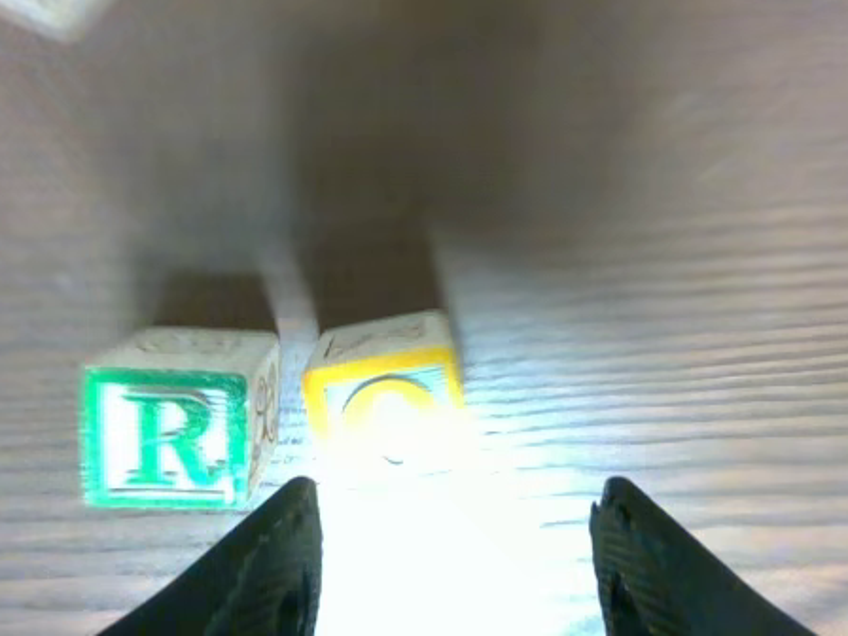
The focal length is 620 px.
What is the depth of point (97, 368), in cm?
11.1
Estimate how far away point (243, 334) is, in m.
0.138
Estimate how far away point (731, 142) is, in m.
0.143
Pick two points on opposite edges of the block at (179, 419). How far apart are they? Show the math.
Physical span ≈ 3.8 cm
Edges: (179, 328), (179, 508)
Apparent span = 508 − 328 = 180 px
